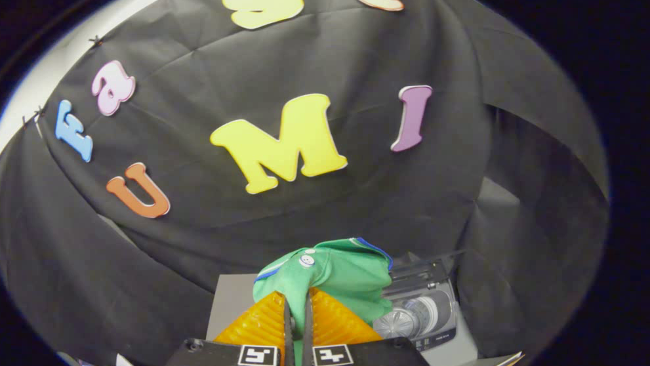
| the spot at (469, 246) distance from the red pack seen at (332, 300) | red pack not found |
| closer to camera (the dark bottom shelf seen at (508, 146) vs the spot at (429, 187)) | no dark bottom shelf visible |
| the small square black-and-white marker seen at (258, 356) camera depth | 49 mm |
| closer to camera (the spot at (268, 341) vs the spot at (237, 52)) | the spot at (268, 341) |
